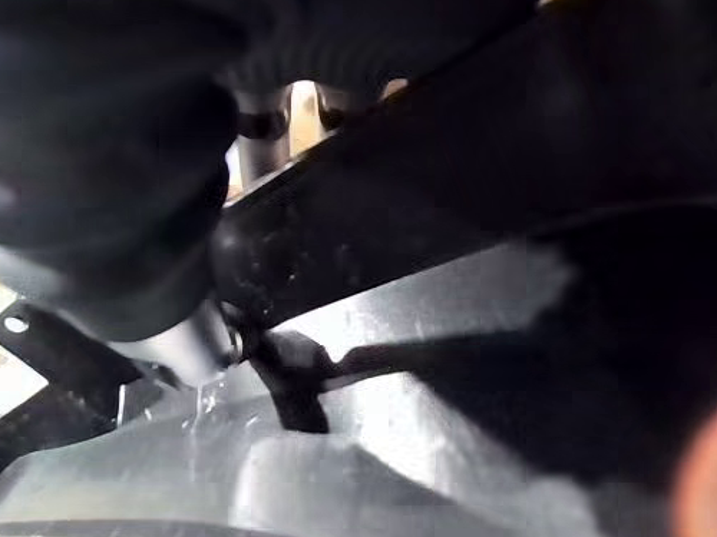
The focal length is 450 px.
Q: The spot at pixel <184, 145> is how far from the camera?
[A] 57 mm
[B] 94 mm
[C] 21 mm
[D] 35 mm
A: [A]
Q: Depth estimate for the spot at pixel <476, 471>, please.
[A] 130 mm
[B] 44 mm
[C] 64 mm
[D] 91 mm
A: [D]
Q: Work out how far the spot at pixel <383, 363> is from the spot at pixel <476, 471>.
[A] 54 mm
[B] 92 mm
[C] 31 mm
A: [C]
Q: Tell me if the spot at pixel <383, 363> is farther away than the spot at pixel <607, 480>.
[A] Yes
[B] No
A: [A]
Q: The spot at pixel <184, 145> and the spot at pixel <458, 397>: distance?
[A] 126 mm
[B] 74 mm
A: [B]
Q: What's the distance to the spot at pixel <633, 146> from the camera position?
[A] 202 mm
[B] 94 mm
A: [B]
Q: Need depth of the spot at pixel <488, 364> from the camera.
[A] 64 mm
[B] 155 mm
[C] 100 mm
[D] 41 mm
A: [C]
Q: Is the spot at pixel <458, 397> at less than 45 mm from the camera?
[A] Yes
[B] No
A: [B]
